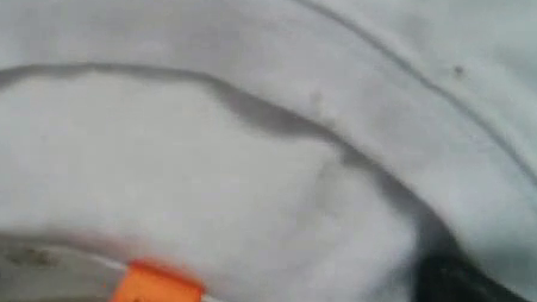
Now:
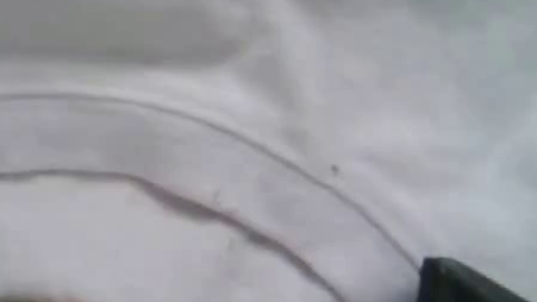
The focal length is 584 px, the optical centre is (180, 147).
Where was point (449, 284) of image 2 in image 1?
on the gripper
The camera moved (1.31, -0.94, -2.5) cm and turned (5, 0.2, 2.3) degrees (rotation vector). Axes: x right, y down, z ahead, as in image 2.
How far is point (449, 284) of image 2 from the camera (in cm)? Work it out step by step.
Match in image 1: it moves with the camera, so can't triangulate
Depth by eye ≈ 10.6 cm
